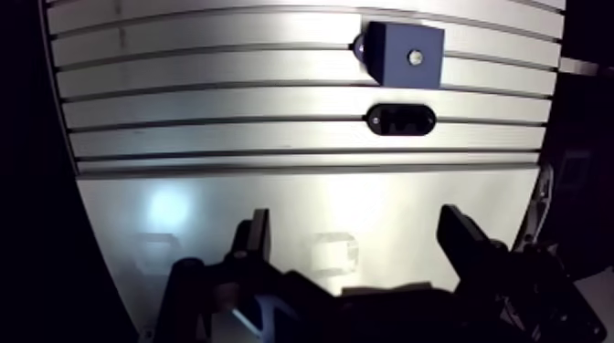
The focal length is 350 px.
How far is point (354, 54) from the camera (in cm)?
43.2
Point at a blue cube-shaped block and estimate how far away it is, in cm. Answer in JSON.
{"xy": [404, 56], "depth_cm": 37.0}
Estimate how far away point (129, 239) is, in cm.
54.8
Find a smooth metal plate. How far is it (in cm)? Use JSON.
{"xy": [229, 201], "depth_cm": 51.9}
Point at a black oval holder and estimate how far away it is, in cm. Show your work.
Position in the image: (401, 119)
Edge pixels: (399, 103), (399, 135)
Size in pixels = 135 - 103 = 32 px
Actual size: about 4.5 cm
Depth = focal length * actual size / size in pixels = 350 * 4.5 / 32 = 49.2 cm
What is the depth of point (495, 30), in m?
0.42
